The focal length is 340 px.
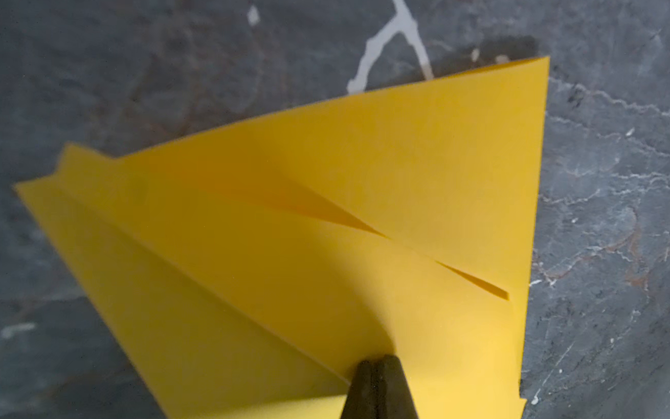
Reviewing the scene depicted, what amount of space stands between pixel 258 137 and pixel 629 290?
5.74 inches

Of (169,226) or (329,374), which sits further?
(329,374)

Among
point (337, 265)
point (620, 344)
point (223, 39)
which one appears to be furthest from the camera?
point (620, 344)

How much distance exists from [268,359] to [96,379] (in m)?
0.033

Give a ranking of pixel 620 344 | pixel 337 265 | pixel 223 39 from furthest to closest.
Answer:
1. pixel 620 344
2. pixel 337 265
3. pixel 223 39

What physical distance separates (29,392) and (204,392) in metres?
0.030

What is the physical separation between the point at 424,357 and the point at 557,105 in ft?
0.239

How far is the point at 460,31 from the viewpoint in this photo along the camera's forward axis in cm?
6.4

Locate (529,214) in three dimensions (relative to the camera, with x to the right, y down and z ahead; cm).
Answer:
(5.3, 0.1, 8.7)

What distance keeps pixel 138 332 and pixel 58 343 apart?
1.3 cm

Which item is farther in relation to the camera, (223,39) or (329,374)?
(329,374)

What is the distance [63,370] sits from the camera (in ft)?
0.244

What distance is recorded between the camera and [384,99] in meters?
0.065

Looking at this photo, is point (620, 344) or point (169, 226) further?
point (620, 344)

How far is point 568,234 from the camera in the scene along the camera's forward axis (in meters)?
0.098

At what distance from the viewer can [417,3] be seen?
60mm

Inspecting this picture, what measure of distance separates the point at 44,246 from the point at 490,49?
0.289 feet

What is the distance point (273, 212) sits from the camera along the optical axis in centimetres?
6.9

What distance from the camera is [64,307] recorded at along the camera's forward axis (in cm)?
6.9

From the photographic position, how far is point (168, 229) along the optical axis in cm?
6.6

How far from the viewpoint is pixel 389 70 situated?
0.064m

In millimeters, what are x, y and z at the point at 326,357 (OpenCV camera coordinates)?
(-1, 34, 89)

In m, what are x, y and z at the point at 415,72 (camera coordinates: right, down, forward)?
(0.016, -0.026, 0.065)
